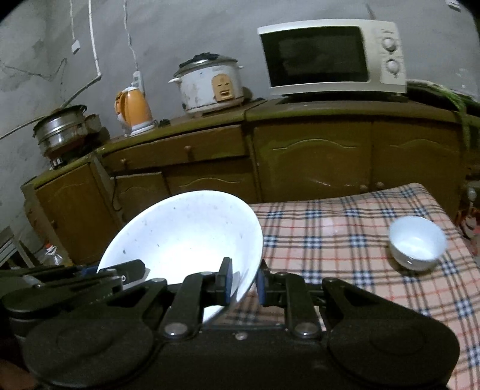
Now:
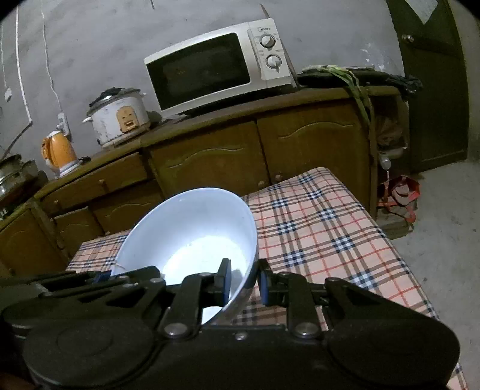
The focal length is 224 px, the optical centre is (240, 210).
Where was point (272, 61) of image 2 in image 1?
[392, 66]
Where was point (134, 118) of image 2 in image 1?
[230, 89]
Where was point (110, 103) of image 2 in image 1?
[206, 67]
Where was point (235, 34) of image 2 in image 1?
[359, 28]
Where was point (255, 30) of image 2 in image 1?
[378, 30]
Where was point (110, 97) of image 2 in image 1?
[206, 61]
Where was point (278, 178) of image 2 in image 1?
[381, 185]
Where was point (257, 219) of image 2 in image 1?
[369, 225]
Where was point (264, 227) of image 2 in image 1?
[378, 236]
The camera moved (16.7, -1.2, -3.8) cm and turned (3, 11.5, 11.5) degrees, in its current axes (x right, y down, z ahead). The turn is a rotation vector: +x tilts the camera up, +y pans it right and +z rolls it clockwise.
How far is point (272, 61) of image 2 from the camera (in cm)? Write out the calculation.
Match in image 1: (392, 66)
Lens distortion: too large to triangulate
Depth by eye ≈ 59.6 cm
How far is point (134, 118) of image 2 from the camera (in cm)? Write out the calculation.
Match in image 1: (230, 89)
Lens distortion: too large to triangulate
Depth by eye ≈ 82.7 cm
